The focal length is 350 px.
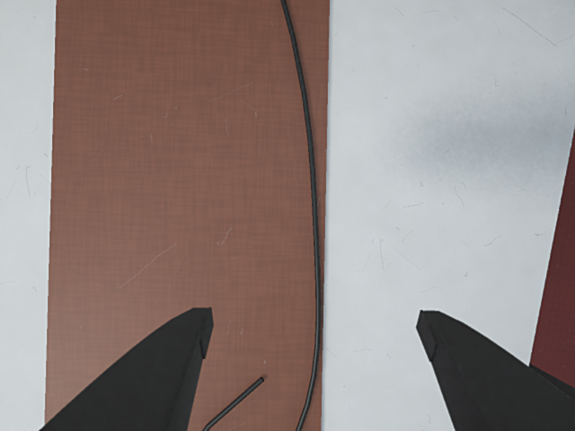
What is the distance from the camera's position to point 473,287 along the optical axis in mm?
277

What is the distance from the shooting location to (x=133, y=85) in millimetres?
261

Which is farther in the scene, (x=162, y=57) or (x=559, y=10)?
(x=559, y=10)

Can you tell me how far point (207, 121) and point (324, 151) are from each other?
0.090 metres

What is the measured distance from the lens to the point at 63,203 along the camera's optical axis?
0.258 m

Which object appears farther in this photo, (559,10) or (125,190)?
(559,10)

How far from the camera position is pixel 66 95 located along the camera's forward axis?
25.9 cm

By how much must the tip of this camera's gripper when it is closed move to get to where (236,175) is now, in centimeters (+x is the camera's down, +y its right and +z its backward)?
(-6.6, -4.8, -13.9)

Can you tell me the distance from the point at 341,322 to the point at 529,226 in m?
0.167

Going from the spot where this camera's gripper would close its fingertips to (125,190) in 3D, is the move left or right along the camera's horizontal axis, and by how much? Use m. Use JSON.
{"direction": "left", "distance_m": 0.129}

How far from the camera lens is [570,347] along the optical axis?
0.971 meters

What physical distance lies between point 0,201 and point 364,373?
0.982 feet

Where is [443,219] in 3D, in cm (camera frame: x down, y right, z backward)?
(0.3, 12.2, -27.6)

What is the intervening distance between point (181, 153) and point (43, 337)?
0.168m

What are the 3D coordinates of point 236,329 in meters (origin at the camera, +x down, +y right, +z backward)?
(0.085, -0.038, -0.264)

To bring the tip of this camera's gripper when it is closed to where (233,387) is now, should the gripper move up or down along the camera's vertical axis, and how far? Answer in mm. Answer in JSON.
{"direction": "down", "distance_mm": 92}

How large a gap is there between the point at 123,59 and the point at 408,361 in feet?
1.027

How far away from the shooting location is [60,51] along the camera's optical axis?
10.18 inches

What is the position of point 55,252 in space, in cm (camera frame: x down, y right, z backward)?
(2.7, -16.9, -25.7)

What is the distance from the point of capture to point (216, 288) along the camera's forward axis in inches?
10.37

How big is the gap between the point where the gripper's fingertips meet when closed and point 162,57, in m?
0.230

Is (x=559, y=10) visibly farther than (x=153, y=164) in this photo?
Yes

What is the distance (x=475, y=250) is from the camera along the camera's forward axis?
0.278 m

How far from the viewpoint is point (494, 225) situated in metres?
0.279
